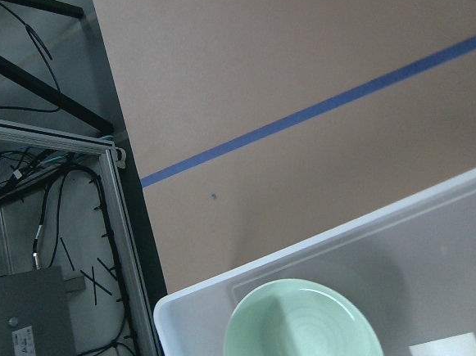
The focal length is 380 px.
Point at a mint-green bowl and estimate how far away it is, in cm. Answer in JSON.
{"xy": [288, 317], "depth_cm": 33.0}
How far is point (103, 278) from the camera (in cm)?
128.3
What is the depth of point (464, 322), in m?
0.278
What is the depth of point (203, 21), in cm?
39.2
